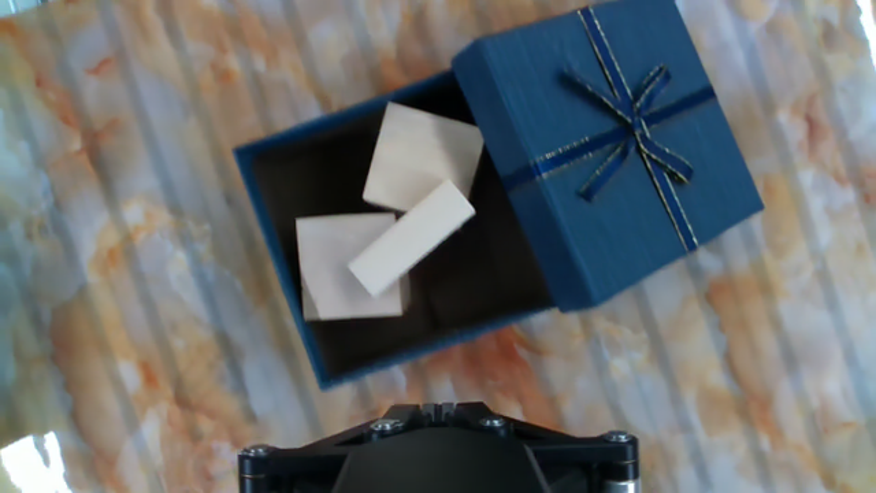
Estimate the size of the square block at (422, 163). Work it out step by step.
Physical size ≈ 5.8 cm
Endpoints: (375, 151), (472, 177)
Size in the image = √((472 − 375)² + (177 − 151)²) = 100 px
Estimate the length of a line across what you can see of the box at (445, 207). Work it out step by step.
Physical size ≈ 28.5 cm
Endpoints: (276, 272), (717, 103)
Size in the image = √((717 − 276)² + (272 − 103)²) = 472 px
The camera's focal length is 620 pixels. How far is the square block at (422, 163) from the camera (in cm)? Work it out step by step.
Depth = focal length × physical size ÷ size in the image = 620 × 5.8 ÷ 100 = 36.0 cm
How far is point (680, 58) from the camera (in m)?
0.374
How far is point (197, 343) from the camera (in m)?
0.430
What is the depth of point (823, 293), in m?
0.416
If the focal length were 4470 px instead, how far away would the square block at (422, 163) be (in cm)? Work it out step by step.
Depth = focal length × physical size ÷ size in the image = 4470 × 5.8 ÷ 100 = 259.3 cm
